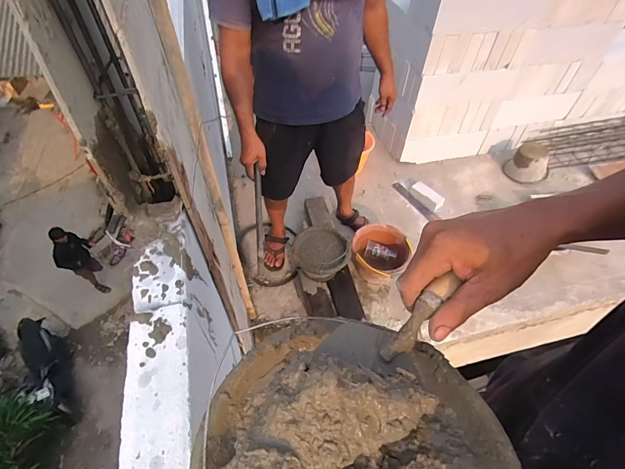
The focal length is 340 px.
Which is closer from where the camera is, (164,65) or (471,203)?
(164,65)

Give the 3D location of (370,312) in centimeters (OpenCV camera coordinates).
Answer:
(27.9, 37.8, 166.1)

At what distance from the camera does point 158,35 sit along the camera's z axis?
60.8 cm

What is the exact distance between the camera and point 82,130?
44.8 centimetres

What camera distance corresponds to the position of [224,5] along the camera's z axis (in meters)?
0.981

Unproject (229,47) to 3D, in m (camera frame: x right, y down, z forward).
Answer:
(-0.253, -0.570, 1.048)

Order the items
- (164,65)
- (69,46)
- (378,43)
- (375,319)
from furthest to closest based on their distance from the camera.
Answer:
(375,319) > (378,43) > (164,65) > (69,46)

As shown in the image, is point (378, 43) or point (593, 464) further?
point (378, 43)

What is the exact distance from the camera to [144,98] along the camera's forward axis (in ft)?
1.380

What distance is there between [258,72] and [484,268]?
1.042 m

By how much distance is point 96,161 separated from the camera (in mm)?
480

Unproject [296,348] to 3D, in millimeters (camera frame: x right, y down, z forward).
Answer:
(-16, 117, 355)

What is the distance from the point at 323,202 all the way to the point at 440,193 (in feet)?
2.526

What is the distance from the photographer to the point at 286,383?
239 millimetres

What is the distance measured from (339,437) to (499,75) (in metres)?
2.363

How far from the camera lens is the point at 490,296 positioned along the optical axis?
278 millimetres

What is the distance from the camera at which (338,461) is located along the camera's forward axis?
0.714ft

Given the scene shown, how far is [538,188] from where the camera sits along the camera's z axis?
7.747 feet

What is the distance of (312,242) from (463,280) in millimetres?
1295

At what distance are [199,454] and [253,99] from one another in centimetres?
109.7

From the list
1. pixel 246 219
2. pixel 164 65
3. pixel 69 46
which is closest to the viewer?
pixel 69 46
